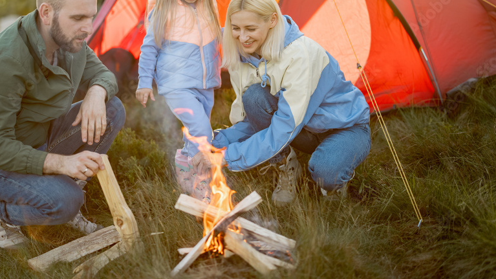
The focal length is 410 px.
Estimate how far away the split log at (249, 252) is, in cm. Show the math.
Opposite edges: (224, 232), (275, 269)
True span ~ 28.7 cm
Apparent span = sqrt((275 - 224)**2 + (269 - 232)**2) = 63 px
Distance from the camera = focal length * true span / apparent span = 410 * 28.7 / 63 = 186.8 cm
